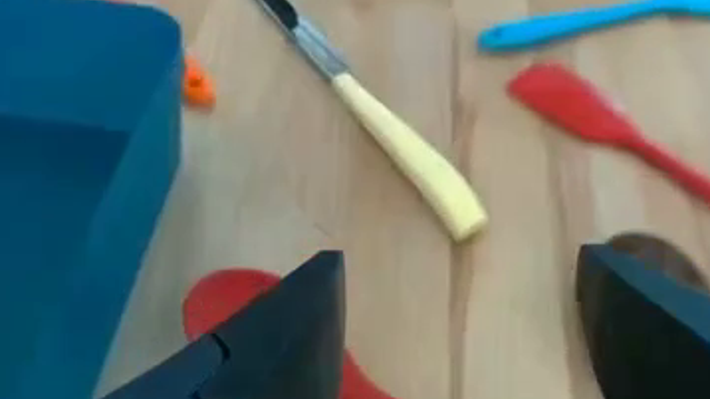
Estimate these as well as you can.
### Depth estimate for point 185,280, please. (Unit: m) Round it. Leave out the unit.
0.26

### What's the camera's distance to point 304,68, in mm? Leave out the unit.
342

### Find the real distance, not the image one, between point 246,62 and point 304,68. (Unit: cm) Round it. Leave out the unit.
3

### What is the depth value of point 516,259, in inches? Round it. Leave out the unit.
11

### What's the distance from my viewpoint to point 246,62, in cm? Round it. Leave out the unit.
34

